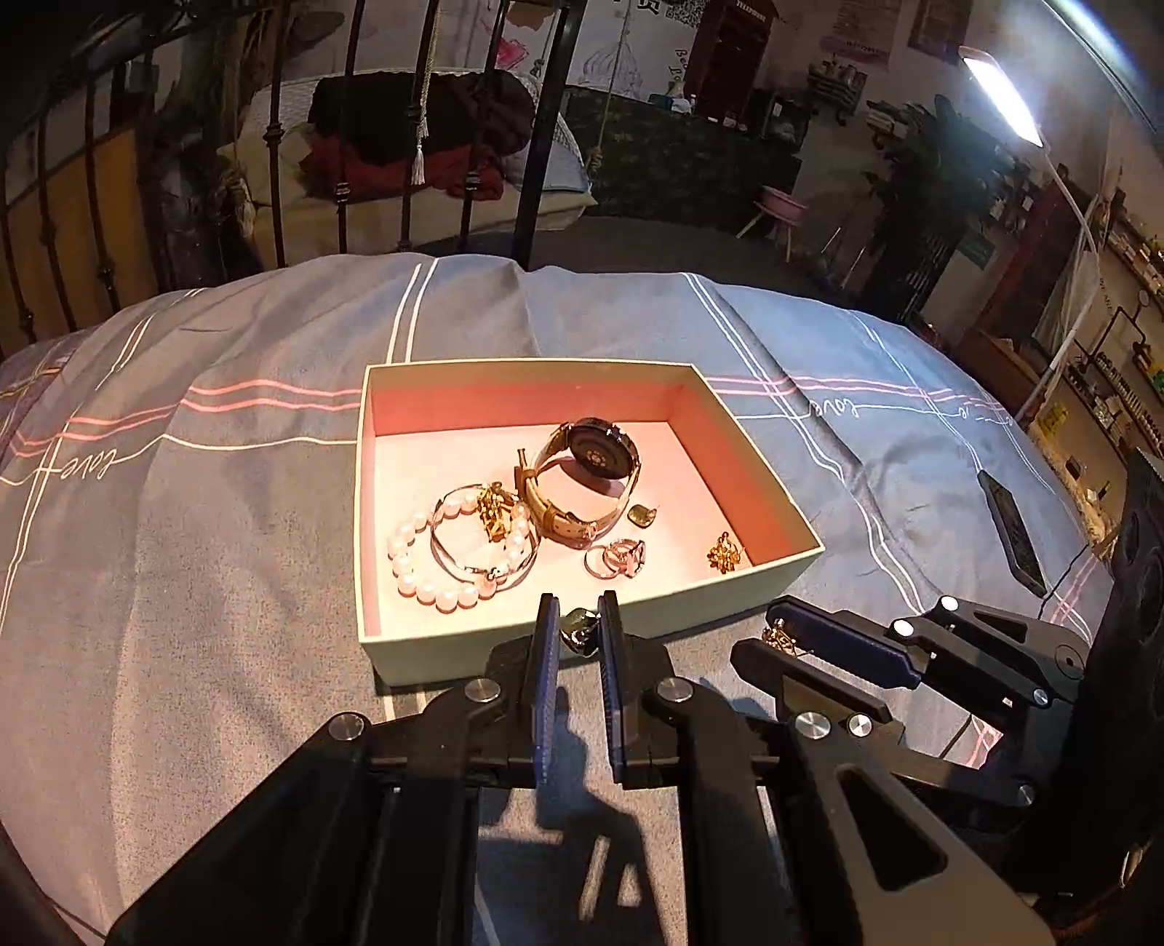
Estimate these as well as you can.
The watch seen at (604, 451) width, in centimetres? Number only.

6

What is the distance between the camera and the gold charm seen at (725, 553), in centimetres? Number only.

23

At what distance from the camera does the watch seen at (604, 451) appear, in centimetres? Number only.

23

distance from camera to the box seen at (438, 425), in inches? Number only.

10

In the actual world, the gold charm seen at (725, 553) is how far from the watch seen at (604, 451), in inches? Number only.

3

